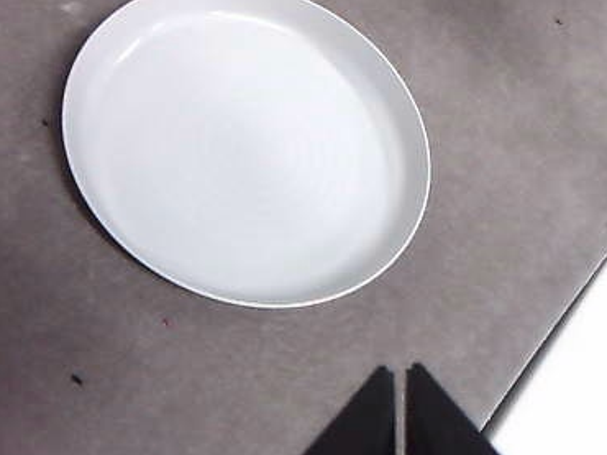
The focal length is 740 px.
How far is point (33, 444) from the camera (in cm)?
29.8
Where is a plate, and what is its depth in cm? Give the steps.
Pixel: (248, 145)
Endpoints: (78, 59), (415, 228)
Span in the image = √((415 - 78)² + (228 - 59)²) = 377 px
Real span ≈ 18.7 cm
Depth = focal length · real span / span in the image = 740 · 18.7 / 377 = 36.7 cm
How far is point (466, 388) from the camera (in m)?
0.389
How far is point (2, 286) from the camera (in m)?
0.317
